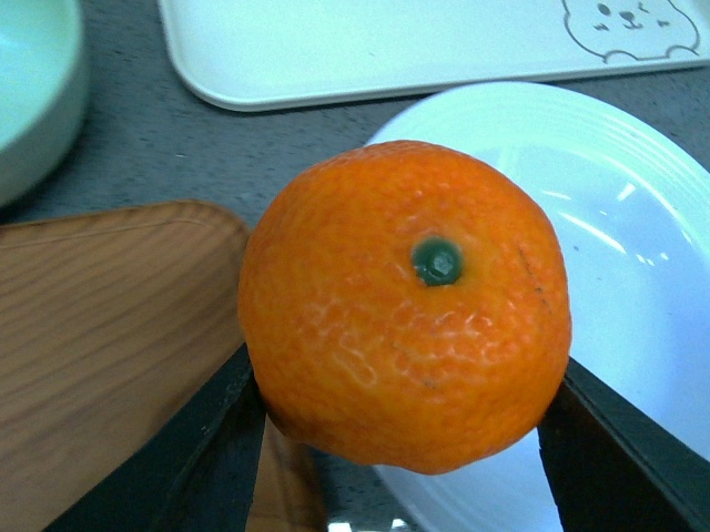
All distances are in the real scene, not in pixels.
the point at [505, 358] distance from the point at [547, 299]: 0.5 inches.
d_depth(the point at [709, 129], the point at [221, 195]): 3.6 inches.
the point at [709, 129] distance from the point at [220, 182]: 12.4 inches.
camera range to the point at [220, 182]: 8.0 inches.
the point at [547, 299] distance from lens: 3.0 inches.
